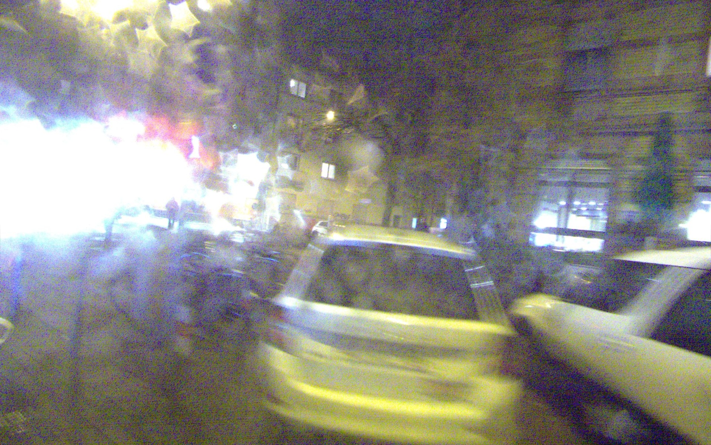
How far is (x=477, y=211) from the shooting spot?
758 cm

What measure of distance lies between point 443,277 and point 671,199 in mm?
7481

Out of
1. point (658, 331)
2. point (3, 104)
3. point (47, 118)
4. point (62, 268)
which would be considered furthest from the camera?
point (47, 118)

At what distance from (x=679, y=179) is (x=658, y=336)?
875 centimetres

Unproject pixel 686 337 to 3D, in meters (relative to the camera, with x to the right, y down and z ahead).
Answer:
(1.99, 0.61, 2.21)

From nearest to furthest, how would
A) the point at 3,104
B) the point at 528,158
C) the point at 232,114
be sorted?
the point at 232,114 → the point at 528,158 → the point at 3,104

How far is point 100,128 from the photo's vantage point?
2460cm

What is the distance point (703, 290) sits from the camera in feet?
7.40

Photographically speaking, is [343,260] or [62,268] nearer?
[343,260]

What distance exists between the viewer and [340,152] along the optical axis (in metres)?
35.0

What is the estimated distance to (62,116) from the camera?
2498cm

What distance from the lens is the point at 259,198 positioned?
3088 centimetres

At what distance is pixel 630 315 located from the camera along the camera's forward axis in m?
2.61

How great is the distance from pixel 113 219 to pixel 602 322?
11.7m

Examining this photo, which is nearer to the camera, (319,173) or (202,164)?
(202,164)

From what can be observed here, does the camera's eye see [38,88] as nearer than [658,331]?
No

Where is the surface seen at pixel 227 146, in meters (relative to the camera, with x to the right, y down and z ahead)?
(-1.07, -0.69, 3.02)

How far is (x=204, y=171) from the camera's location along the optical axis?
28.4 metres

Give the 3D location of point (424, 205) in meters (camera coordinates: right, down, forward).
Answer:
(6.42, -2.40, 34.64)

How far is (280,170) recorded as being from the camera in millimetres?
31008

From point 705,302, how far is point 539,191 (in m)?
8.95

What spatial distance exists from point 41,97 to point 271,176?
15536 millimetres

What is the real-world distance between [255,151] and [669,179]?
28.0 metres
